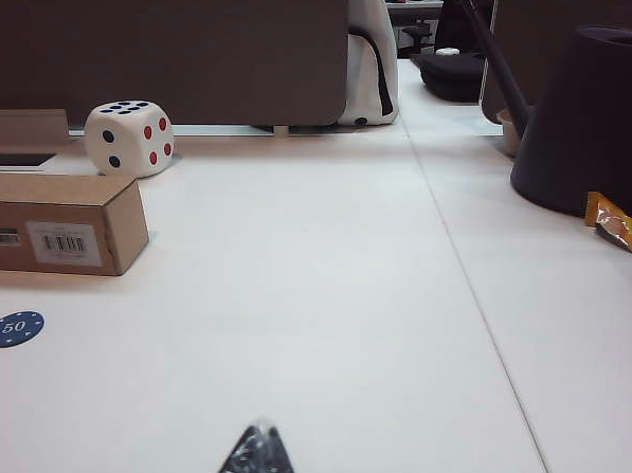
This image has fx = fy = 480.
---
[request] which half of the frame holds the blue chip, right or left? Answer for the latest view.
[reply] left
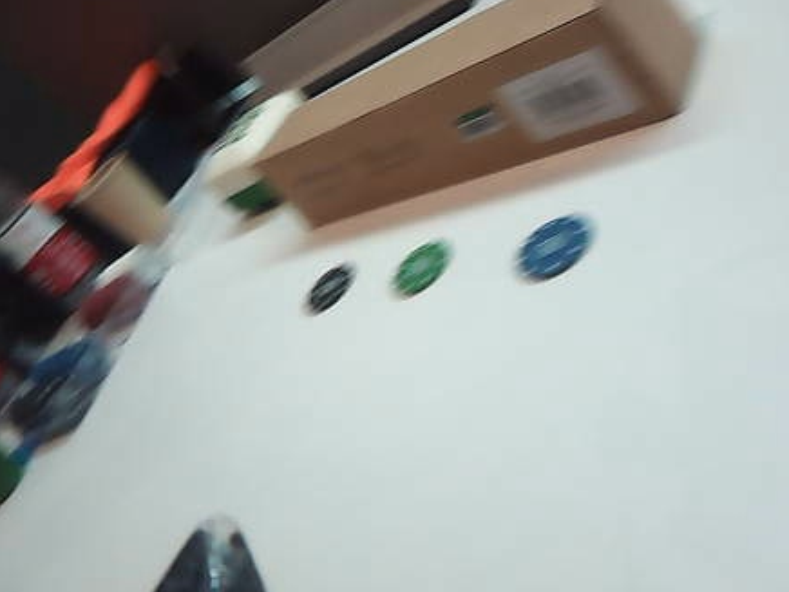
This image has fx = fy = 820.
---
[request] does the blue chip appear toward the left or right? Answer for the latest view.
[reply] right
